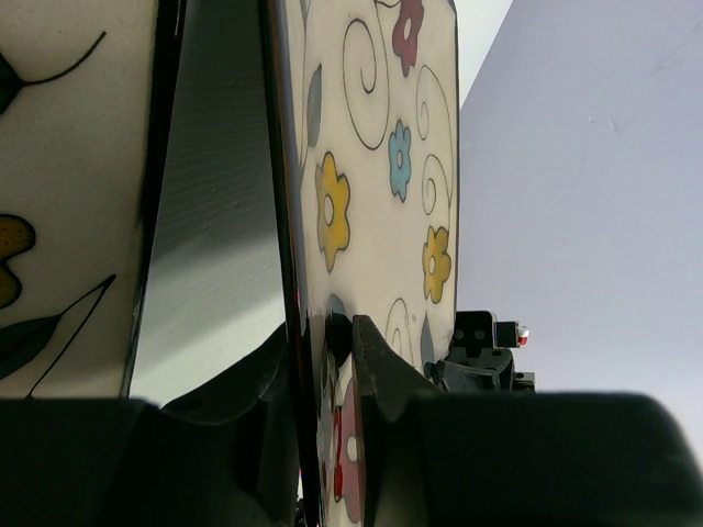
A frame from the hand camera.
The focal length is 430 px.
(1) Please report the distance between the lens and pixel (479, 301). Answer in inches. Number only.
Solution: 22.4
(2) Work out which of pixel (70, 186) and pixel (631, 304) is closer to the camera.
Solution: pixel (70, 186)
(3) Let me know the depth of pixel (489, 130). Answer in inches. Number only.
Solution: 18.8
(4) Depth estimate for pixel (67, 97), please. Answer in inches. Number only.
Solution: 3.3
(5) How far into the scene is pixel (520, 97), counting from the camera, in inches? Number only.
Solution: 17.7
